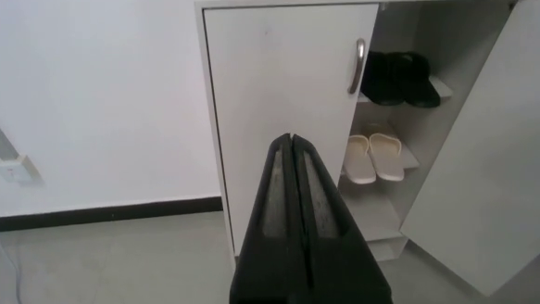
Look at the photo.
Let me know whether the spot at pixel x=250, y=57 is farther from the camera than 90 centimetres.
no
which is deeper the spot at pixel x=96, y=236 or the spot at pixel x=514, y=250
the spot at pixel x=96, y=236
Looking at this photo, what's the depth of the spot at pixel x=496, y=18? (in cm) Round it. Spell it out.
fifty-five centimetres
Is the spot at pixel x=28, y=173 nearer to the camera than the spot at pixel x=520, y=195, or the other way round?
the spot at pixel x=520, y=195
What's the 3D distance the spot at pixel x=514, y=250 to the spot at pixel x=28, y=173? (in cm) Round it. Spell it out.
one hundred twenty-nine centimetres
Compute the norm of the vector from the spot at pixel x=520, y=195 to the spot at pixel x=250, y=57. (in cm) Round it. Spell it out.
sixty centimetres
Give me the range from the camera to the spot at pixel x=64, y=46. (in cm) Round it. Spell it out.
seventy-one centimetres
